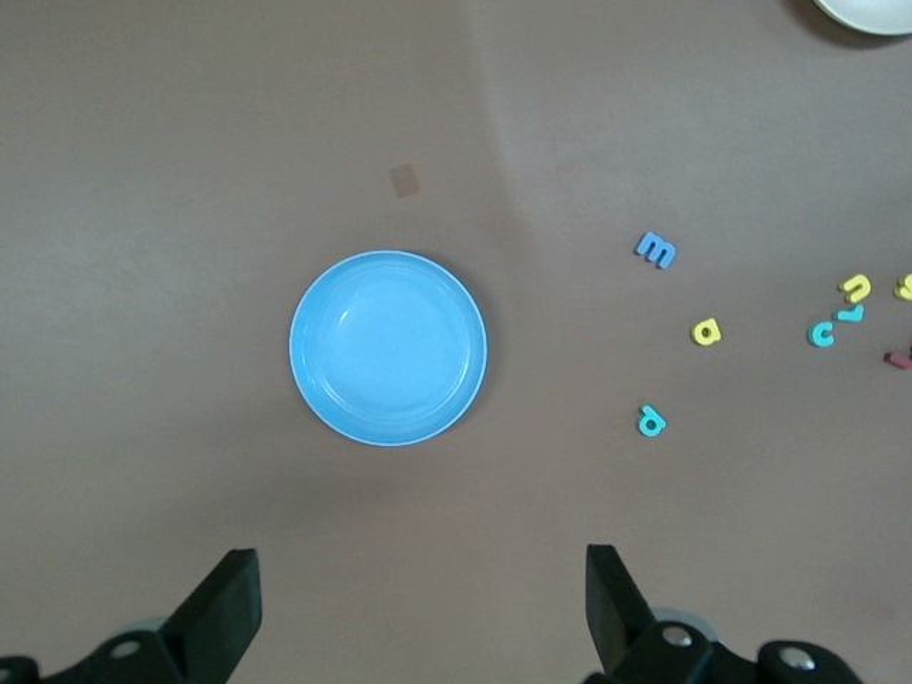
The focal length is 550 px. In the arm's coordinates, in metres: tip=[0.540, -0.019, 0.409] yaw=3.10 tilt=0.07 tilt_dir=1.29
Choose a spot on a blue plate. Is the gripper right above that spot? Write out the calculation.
Blue plate: pixel (388, 345)
Where the gripper would land: (457, 347)
Offset right in the image ≈ -0.071 m
Offset up in the image ≈ 0.003 m
Image right, in the arm's axes = (cos(yaw), sin(yaw)) = (cos(3.10), sin(3.10)) = (-0.999, 0.042)
Image up, in the arm's axes = (-sin(yaw), cos(yaw)) = (-0.042, -0.999)
Move = offset right · image right + offset up · image up = -0.071 · (-0.999, 0.042) + 0.003 · (-0.042, -0.999) = (0.071, -0.006) m
New position = tip + move = (0.540, -0.019) + (0.071, -0.006) = (0.611, -0.025) m
Length of the move = √(0.071² + (-0.006)²) = 0.071 m
Lined up (within 0.02 m)? 0.071 ≥ 0.02, so no
